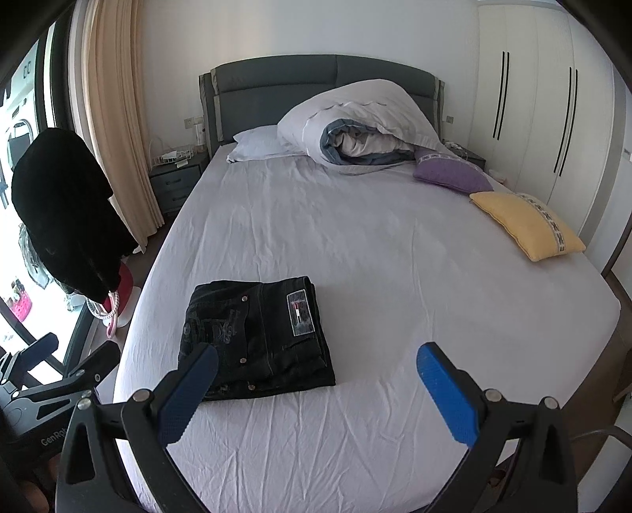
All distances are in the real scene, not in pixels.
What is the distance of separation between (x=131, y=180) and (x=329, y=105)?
4.845 feet

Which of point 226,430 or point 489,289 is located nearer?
point 226,430

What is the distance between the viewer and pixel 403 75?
5.043 ft

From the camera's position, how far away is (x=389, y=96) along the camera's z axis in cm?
107.8

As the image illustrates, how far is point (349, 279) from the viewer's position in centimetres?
56.2

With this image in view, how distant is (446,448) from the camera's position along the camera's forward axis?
272 millimetres

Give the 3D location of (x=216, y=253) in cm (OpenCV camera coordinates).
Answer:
(-27.3, -5.6, 63.5)

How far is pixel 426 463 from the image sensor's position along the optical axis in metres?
0.259

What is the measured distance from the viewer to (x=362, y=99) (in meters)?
1.012

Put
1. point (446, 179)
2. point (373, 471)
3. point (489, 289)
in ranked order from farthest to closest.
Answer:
point (446, 179) > point (489, 289) > point (373, 471)

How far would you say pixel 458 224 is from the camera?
2.457 ft

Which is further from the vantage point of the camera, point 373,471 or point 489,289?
point 489,289

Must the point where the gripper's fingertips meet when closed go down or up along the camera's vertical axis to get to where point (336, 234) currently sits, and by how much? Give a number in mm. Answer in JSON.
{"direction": "up", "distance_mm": 147}

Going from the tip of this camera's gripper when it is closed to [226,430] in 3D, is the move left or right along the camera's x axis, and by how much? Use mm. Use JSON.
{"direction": "left", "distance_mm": 141}

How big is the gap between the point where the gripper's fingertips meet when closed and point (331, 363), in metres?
0.299

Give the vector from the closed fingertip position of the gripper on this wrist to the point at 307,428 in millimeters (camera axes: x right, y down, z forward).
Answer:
(-13, 198, 187)

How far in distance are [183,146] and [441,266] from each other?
2.209 metres

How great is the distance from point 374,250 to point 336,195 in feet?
1.135

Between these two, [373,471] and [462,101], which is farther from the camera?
[462,101]

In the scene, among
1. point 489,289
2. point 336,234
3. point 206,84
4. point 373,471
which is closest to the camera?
point 373,471

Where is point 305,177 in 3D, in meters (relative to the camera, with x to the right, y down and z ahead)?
(-0.046, -0.418, 1.012)

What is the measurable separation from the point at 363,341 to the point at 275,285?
0.687 ft

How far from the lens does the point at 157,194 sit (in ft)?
5.282

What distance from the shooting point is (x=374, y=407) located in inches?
13.36

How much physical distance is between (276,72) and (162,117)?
1073 mm

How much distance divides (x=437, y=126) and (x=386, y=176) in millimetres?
1554

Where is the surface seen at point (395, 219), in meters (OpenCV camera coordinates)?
(0.260, -0.176, 0.760)
